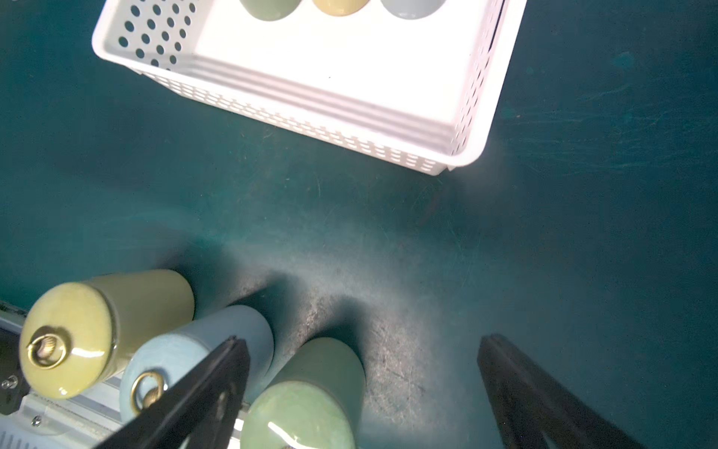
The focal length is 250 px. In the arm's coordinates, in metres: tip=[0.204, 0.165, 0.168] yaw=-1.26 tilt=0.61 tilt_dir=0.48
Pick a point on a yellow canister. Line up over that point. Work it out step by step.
Yellow canister: pixel (91, 321)
Going straight down, the gripper lands at: (378, 291)
Gap right in the image ≈ -0.211 m
Gap up in the image ≈ -0.014 m
Image right, in the arm's axes = (cos(yaw), sin(yaw)) = (cos(-1.26), sin(-1.26)) = (0.306, -0.952)
Image up, in the arm's axes = (-sin(yaw), cos(yaw)) = (0.952, 0.306)
Move = gap right * image right + gap up * image up = -0.211 * (0.306, -0.952) + (-0.014) * (0.952, 0.306) = (-0.078, 0.197) m
Goal = tip + move = (0.204, 0.165) + (-0.078, 0.197) = (0.126, 0.362) m
Length of the move = sqrt((-0.078)^2 + 0.197^2) = 0.212 m
Lined up before the move (within 0.02 m)? 0.212 >= 0.02, so no
